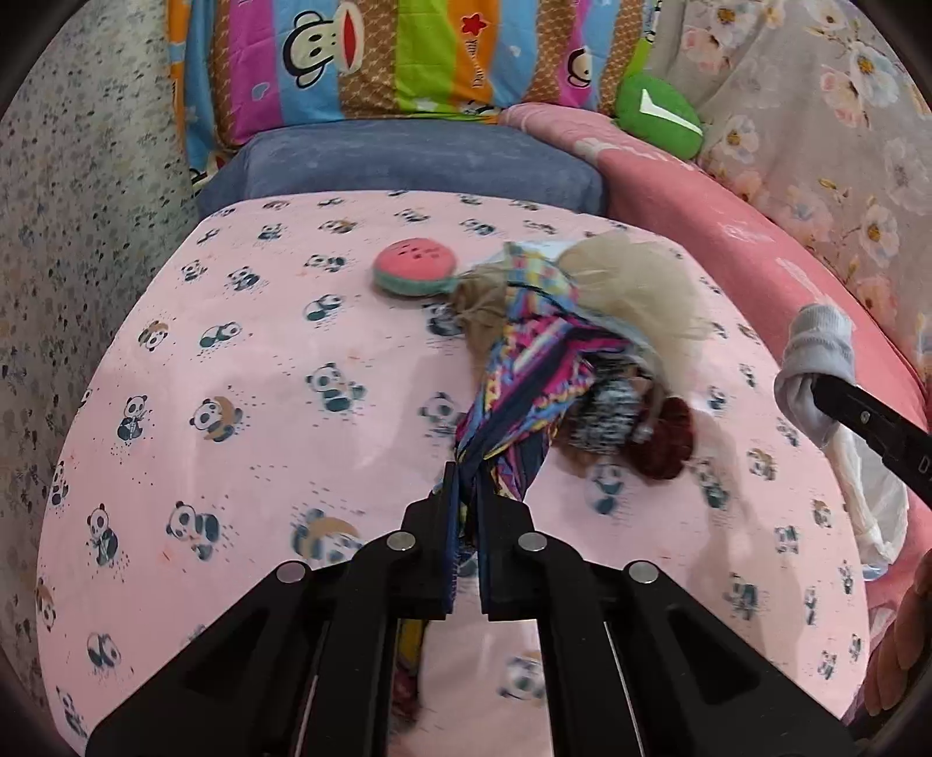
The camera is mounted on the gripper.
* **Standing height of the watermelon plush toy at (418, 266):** 37 mm.
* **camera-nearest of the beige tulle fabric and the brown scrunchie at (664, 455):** The brown scrunchie.
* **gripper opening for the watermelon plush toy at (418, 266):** 58 mm.
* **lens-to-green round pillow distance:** 851 mm.
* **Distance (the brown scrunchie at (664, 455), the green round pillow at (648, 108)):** 1287 mm.
